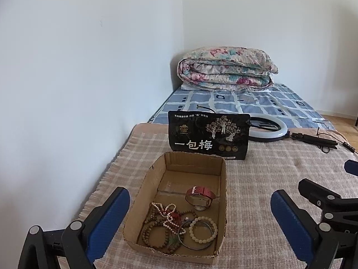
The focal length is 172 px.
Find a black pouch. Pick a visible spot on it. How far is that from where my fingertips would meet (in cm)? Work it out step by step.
Where the fingertips would meet: at (198, 185), depth: about 13.1 cm
Black pouch: at (209, 135), depth: about 49.7 cm
Ahead = object depth - fingertip depth = 49.7 - 13.1 = 36.6 cm
Right of the fingertips: about 3.2 cm
Down from the fingertips: about -4.9 cm
Total distance = sqrt(ahead^2 + right^2 + down^2) = sqrt(36.6^2 + 3.2^2 + (-4.9)^2) = 37.1 cm
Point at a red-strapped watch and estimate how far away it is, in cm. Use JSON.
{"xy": [200, 195], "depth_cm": 33.6}
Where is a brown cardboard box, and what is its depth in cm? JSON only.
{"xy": [176, 204], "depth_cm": 37.0}
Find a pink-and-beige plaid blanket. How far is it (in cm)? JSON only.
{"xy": [254, 210], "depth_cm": 35.3}
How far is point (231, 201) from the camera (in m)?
0.38
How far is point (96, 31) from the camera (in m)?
0.35
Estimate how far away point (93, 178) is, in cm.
42.0
